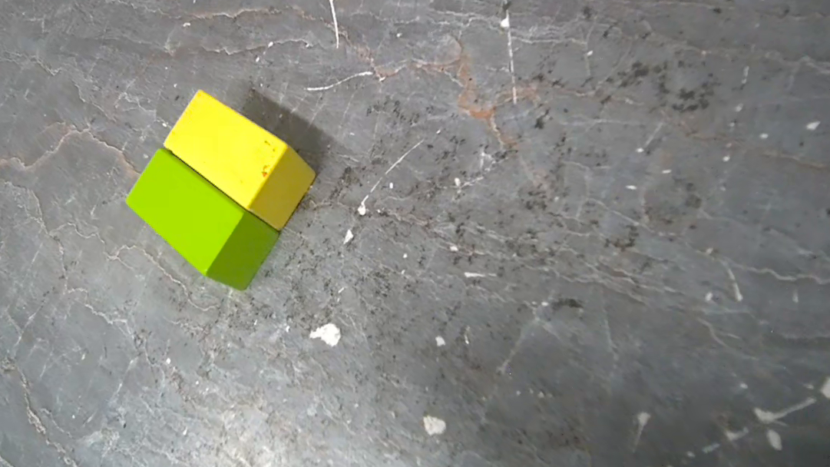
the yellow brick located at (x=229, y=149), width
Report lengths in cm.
around 2.9 cm

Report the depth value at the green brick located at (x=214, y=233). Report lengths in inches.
around 8.1 in

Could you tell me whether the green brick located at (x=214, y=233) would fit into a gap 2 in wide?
yep

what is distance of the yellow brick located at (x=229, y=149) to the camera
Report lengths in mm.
around 215 mm

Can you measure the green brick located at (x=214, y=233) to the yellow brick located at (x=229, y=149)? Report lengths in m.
around 0.034 m

